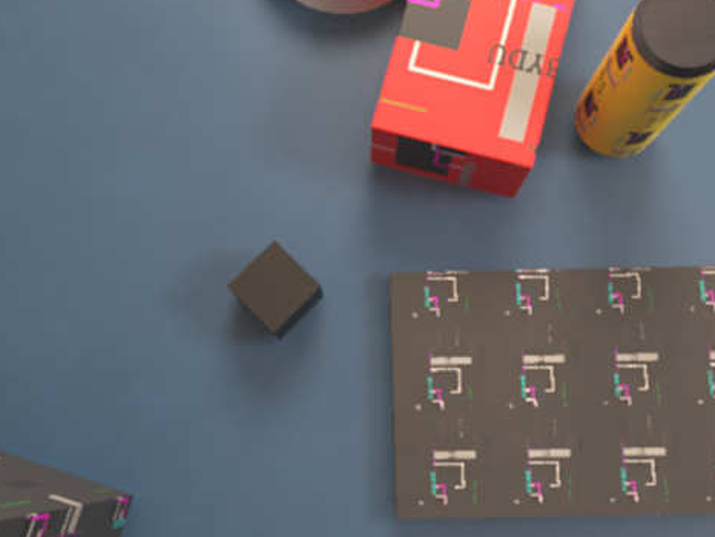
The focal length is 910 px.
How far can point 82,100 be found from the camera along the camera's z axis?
60.1 cm

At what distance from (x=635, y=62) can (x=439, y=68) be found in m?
0.113

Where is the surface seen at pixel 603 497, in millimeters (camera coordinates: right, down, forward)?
(144, 134, 535)

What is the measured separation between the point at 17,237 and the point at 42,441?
0.432ft

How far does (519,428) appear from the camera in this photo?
54.3cm

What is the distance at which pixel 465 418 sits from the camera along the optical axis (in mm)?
545

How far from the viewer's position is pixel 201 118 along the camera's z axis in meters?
0.598

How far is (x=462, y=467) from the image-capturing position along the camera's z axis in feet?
1.769

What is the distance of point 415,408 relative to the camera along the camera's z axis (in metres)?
0.546

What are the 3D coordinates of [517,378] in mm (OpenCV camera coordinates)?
(96, 66, 549)

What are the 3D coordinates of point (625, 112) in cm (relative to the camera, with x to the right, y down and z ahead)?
(15.2, -8.8, 52.2)

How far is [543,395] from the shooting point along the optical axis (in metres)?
0.547

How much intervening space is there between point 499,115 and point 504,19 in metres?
0.060

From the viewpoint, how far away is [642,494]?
53.6 cm

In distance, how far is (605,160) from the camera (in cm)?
59.2
